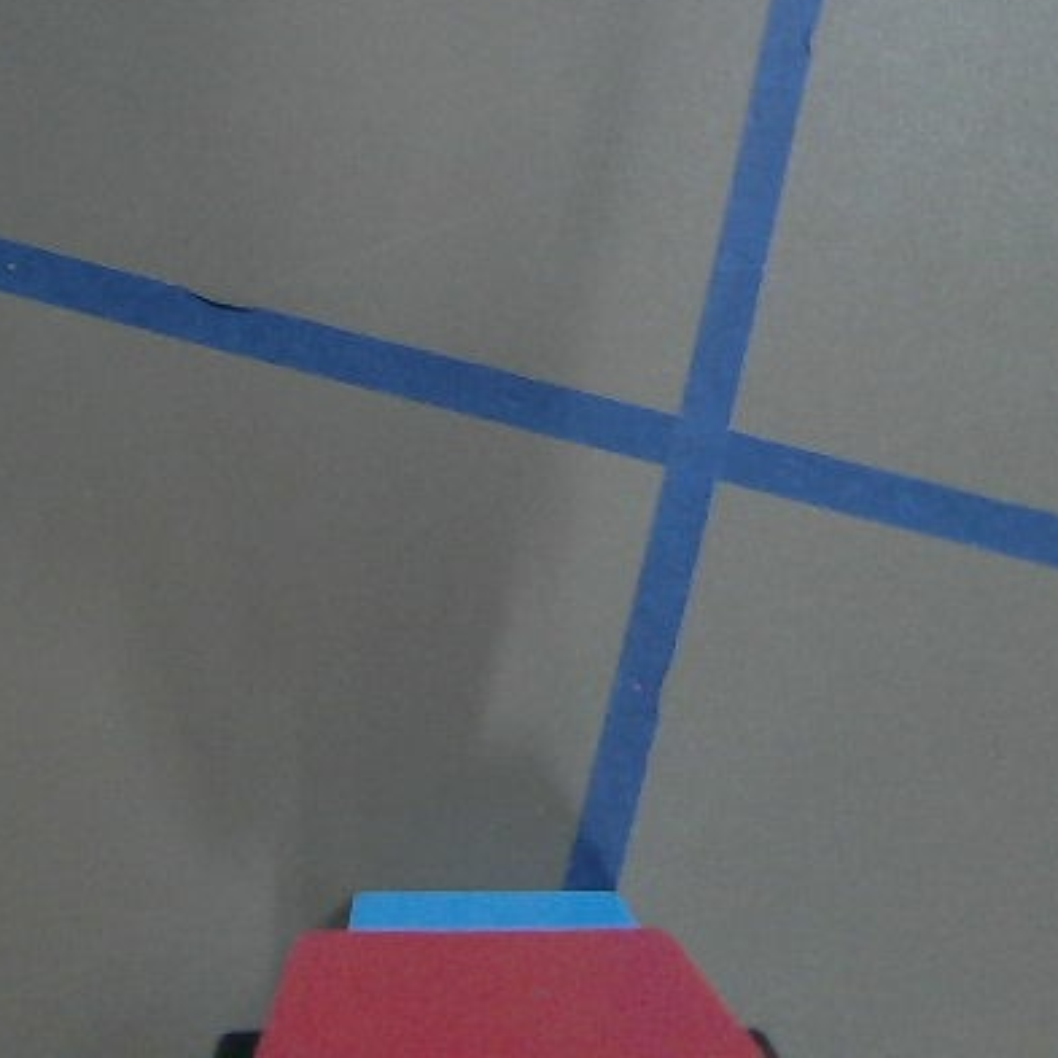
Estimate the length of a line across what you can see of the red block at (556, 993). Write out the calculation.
Real size ≈ 5.3 cm
Edges: (278, 993), (717, 993)
Size in the image = 717 − 278 = 439 px
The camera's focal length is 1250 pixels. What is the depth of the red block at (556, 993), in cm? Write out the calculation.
Depth = focal length × real size / size in the image = 1250 × 5.3 / 439 = 15.1 cm
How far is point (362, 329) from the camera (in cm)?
24.1
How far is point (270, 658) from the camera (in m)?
0.236
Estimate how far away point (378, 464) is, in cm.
23.9
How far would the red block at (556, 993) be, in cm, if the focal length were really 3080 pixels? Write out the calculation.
Depth = focal length × real size / size in the image = 3080 × 5.3 / 439 = 37.2 cm
